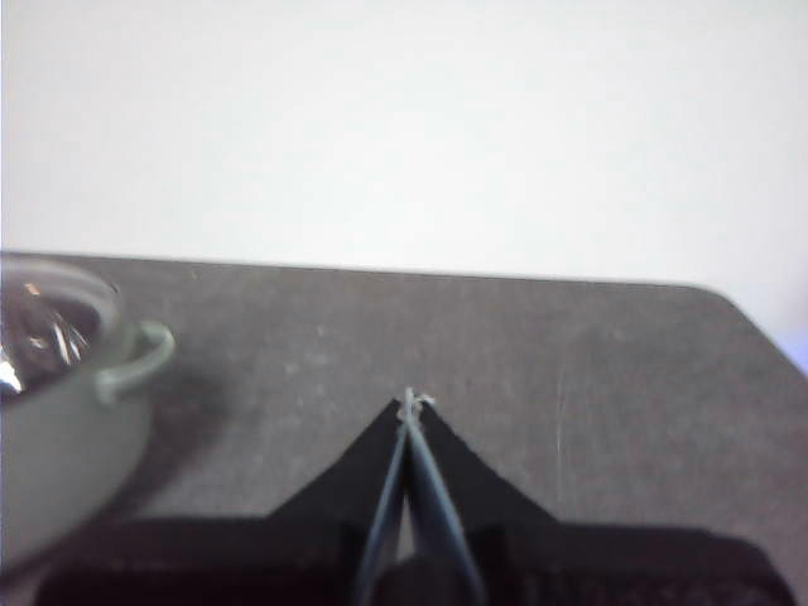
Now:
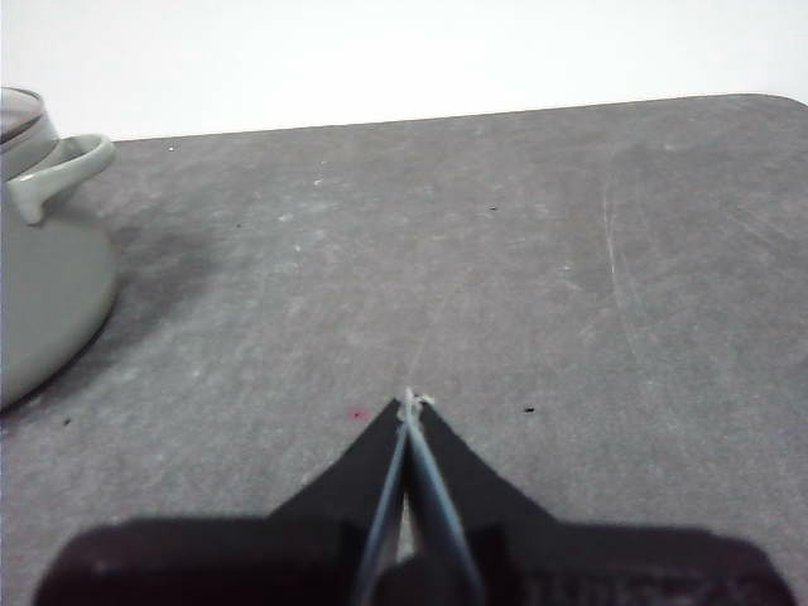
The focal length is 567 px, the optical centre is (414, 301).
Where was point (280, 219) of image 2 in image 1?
[288, 369]
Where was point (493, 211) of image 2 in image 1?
[468, 384]
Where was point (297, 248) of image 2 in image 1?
[300, 402]
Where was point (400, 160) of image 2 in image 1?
[393, 317]
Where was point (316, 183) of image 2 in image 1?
[319, 333]
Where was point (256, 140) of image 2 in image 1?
[269, 276]
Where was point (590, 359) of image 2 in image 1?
hidden
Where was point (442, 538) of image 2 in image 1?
on the gripper
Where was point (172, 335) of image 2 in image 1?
[190, 484]
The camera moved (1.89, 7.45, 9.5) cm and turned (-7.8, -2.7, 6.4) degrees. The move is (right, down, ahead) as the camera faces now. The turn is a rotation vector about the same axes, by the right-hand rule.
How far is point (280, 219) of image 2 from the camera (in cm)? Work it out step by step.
Same point in image 1: (288, 369)
Lens distortion: small
Corrected for the turn = (288, 369) rotated by (7.8, 2.7, -6.4) degrees = (321, 303)
Shift in y = 303 - 219 = 84 px
Pixels from centre = 303 - 301 = 2 px
Depth = (focal length · move down - pixels from centre · move ahead) / shift = (567 · 7.45 - 2 · 9.5) / 84 = (4224.15 - 19) / 84 = 4205.15 / 84 = 50.1 cm
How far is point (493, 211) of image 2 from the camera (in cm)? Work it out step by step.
Same point in image 1: (468, 384)
Lens distortion: small
Corrected for the turn = (468, 384) rotated by (7.8, 2.7, -6.4) degrees = (499, 299)
Shift in y = 299 - 211 = 88 px
Pixels from centre = 299 - 301 = -2 px
Depth = (focal length · move down - pixels from centre · move ahead) / shift = (567 · 7.45 - (-2) · 9.5) / 88 = (4224.15 - (-19)) / 88 = 4243.15 / 88 = 48.2 cm
